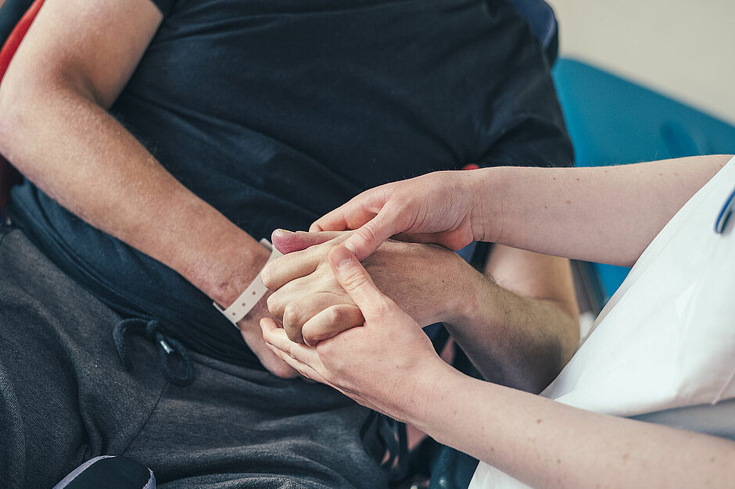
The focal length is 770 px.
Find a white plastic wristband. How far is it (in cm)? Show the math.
Position in the image: (249, 292)
Edges: (231, 322), (276, 249)
Span in the image = sqrt((276 - 231)^2 + (322 - 249)^2) = 86 px
Actual span: about 6.5 cm
Depth = focal length * actual span / span in the image = 770 * 6.5 / 86 = 58.2 cm
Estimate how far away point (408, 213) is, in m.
0.52
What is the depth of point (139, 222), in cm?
58.0
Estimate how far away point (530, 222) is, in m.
0.56
